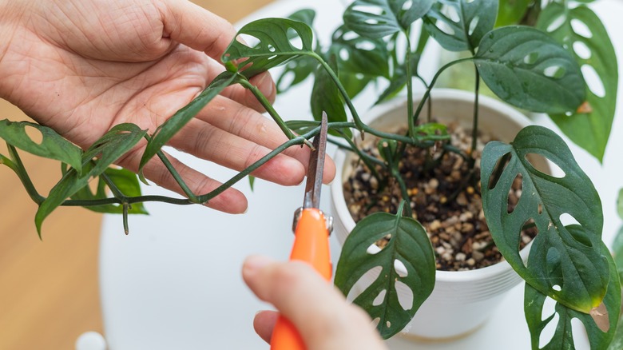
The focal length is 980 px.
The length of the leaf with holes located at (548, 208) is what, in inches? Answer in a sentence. The estimate for the length of the leaf with holes located at (548, 208) is 4.0 in.
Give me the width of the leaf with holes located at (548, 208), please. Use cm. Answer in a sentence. A gripper closing on the leaf with holes located at (548, 208) needs an opening of about 6.1 cm.
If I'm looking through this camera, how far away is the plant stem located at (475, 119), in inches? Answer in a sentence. The plant stem located at (475, 119) is at a depth of 23.7 in.
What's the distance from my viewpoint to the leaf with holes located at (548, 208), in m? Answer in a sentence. The leaf with holes located at (548, 208) appears at a camera distance of 0.532 m.
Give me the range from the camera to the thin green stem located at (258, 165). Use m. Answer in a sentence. In this image, the depth of the thin green stem located at (258, 165) is roughly 0.522 m.
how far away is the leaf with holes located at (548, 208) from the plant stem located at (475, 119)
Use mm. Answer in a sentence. A string stretched from the plant stem located at (475, 119) to the leaf with holes located at (548, 208) would measure 91 mm.
